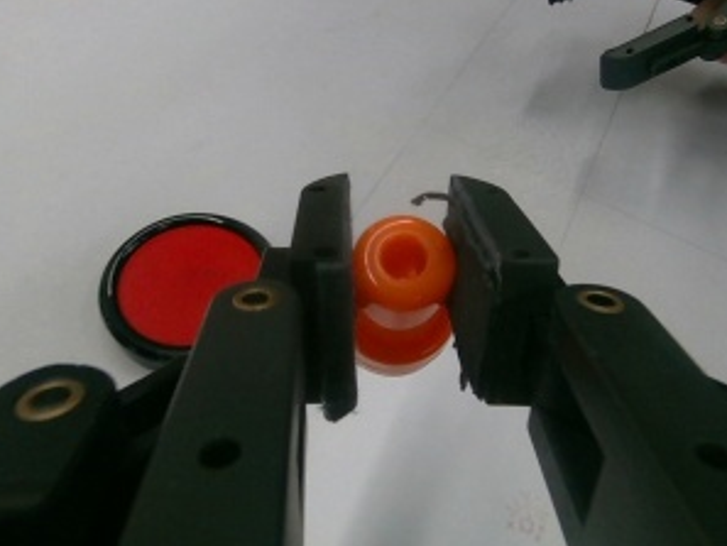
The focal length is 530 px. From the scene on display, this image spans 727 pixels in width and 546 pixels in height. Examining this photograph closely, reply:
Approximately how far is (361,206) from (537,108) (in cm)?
13.5

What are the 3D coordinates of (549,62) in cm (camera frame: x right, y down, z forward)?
(11.9, -13.5, 34.0)

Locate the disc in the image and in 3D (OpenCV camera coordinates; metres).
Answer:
(182, 277), at (-0.070, 0.002, 0.206)

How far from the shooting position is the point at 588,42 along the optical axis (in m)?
0.36

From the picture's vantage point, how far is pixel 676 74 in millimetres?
349

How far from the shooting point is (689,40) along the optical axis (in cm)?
23.5

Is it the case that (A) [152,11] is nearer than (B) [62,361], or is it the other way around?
(B) [62,361]

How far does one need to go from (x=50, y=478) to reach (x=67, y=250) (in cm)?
19.7

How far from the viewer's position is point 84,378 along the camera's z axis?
63mm

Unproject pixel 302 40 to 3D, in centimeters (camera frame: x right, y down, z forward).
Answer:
(-3.7, -14.1, 32.1)

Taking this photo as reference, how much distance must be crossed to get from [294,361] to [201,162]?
0.695 ft

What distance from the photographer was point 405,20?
13.65 inches

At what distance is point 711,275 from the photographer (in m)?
0.25

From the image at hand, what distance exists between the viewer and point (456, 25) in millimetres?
350

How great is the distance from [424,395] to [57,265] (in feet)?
0.51

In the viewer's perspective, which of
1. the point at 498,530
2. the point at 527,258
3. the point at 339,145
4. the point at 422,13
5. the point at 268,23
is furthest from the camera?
the point at 422,13

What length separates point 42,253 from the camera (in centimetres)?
21.8

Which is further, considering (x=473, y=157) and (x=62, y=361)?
(x=473, y=157)
